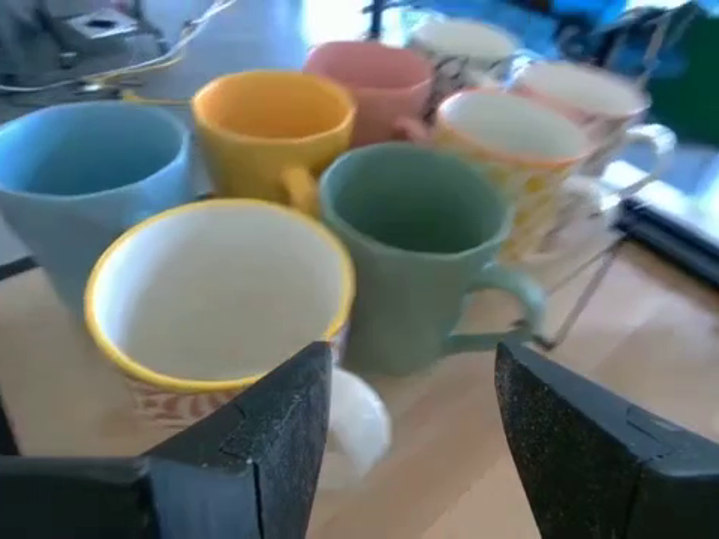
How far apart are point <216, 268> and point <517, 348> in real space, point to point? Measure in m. 0.134m
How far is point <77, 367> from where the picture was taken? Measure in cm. 25.2cm
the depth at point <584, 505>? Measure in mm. 69mm
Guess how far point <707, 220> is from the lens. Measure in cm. 65.1cm
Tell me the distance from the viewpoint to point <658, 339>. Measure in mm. 507mm
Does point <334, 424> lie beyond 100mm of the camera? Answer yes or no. Yes
